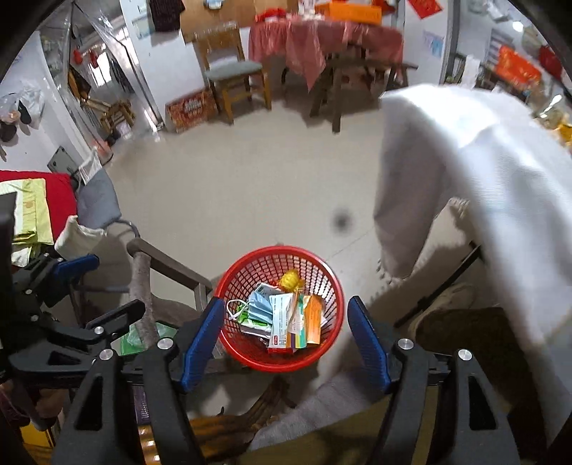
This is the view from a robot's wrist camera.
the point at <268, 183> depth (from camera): 107 cm
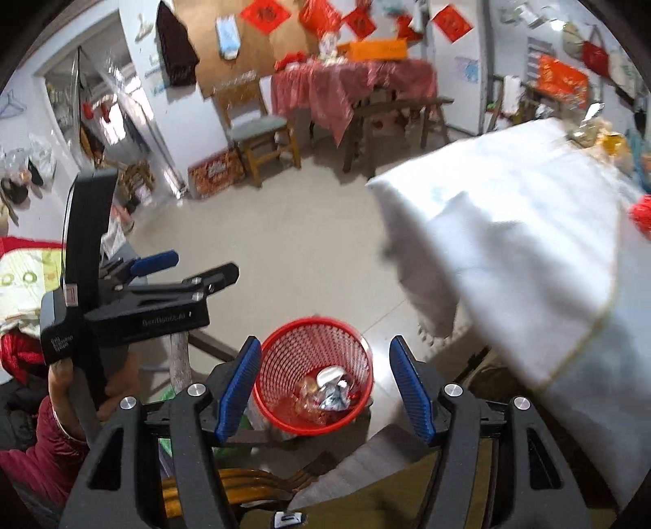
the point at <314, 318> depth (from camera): 44 cm
